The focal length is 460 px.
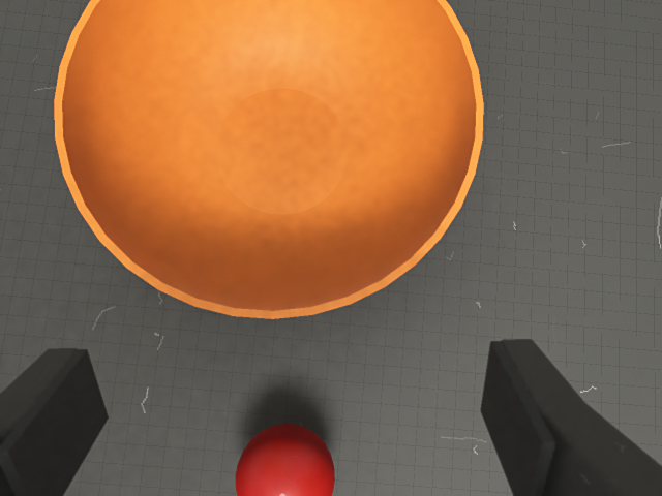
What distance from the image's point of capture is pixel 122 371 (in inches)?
8.73

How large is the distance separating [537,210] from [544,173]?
0.82 inches

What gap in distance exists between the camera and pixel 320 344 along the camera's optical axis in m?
0.227

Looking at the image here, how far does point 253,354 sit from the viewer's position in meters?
0.225

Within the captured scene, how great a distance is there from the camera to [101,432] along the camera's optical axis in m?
0.218

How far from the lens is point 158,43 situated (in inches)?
8.43

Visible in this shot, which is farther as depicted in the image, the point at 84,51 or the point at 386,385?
the point at 386,385

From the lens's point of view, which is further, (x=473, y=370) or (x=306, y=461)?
(x=473, y=370)

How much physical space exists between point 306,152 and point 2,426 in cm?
18.6

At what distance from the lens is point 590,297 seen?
236mm

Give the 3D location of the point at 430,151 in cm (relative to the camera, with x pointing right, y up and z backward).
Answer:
(4.6, 4.5, -21.3)

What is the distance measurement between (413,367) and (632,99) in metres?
0.190

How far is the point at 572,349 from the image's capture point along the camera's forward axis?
0.232 meters

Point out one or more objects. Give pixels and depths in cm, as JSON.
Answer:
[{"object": "bowl", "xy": [268, 144], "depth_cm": 23.5}, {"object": "ball", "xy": [286, 464], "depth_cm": 18.2}]

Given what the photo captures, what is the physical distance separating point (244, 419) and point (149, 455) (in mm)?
47

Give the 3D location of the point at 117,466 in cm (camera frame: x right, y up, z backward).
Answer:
(-10.1, -10.3, -21.6)

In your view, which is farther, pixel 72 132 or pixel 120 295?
pixel 120 295

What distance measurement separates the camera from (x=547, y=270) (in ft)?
0.778
